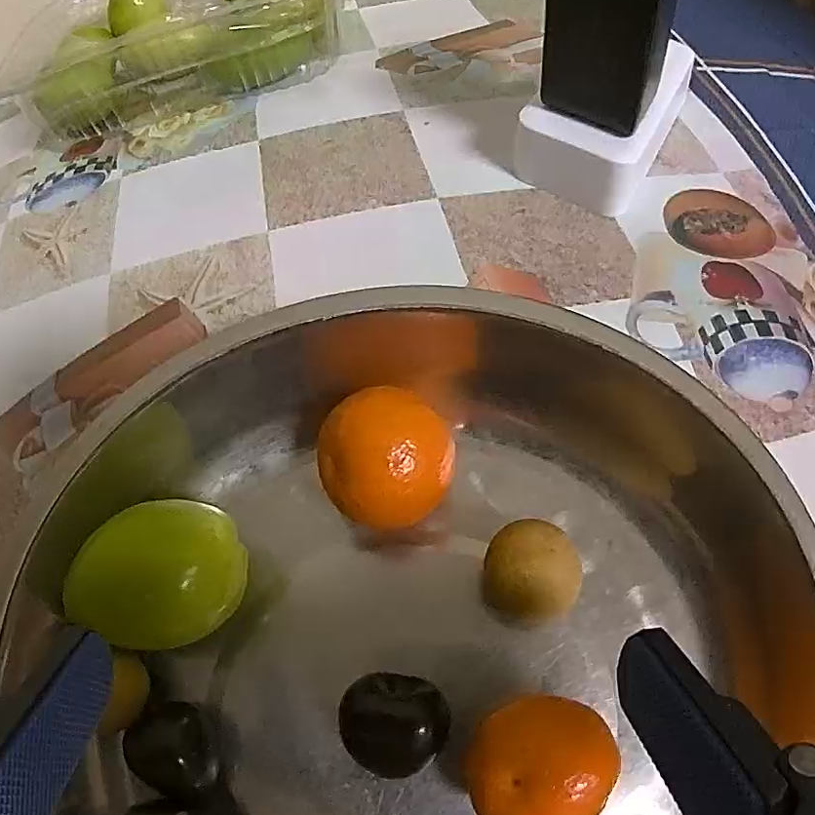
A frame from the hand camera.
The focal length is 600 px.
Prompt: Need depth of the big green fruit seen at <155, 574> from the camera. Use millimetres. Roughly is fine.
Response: approximately 140 millimetres

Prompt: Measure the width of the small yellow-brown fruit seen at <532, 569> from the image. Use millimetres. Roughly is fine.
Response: approximately 25 millimetres

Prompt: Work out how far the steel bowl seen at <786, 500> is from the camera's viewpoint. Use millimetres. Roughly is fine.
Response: approximately 123 millimetres

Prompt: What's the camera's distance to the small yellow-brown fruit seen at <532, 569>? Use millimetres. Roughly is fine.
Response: approximately 138 millimetres

